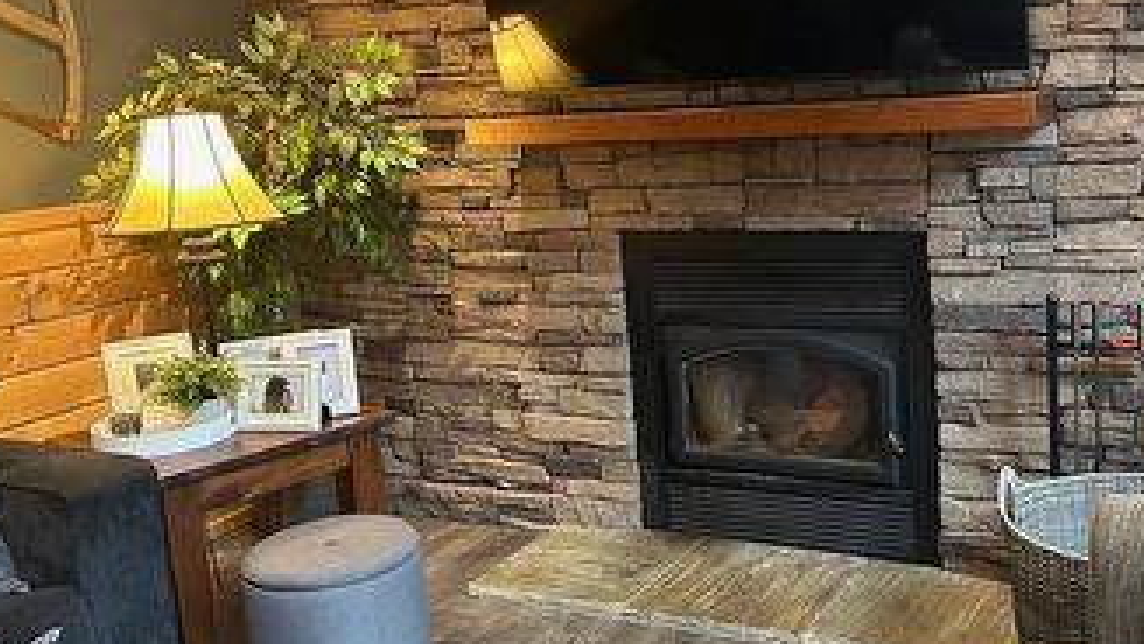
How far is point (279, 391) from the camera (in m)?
2.914
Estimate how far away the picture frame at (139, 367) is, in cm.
288.5
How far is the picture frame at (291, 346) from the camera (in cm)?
299.2
